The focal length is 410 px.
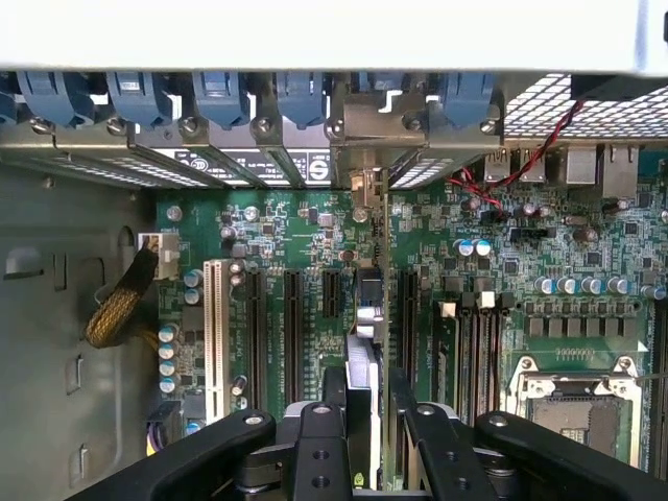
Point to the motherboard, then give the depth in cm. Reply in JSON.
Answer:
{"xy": [292, 235], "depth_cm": 22.2}

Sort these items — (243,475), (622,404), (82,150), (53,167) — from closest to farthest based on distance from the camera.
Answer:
(243,475) → (82,150) → (53,167) → (622,404)

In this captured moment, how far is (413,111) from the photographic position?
4.34 inches

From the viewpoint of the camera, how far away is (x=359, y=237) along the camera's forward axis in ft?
0.73

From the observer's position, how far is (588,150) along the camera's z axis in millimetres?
192

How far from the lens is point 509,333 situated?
0.23 metres

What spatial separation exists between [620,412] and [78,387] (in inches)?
10.76

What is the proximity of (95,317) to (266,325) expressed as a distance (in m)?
0.09

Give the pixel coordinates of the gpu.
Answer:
(368, 313)

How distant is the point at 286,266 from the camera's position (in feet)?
0.73

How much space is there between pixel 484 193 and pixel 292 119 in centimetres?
14.1

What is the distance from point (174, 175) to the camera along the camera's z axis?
169 mm

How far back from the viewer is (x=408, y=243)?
0.22 metres

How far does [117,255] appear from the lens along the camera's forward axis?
0.20 meters

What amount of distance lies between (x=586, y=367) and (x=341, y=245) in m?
0.15

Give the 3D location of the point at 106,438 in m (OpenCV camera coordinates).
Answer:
(-0.104, 0.085, 0.187)

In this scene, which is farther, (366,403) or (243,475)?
(366,403)

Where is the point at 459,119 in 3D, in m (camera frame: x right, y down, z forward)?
(0.032, -0.034, 0.104)

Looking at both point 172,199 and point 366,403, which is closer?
point 366,403
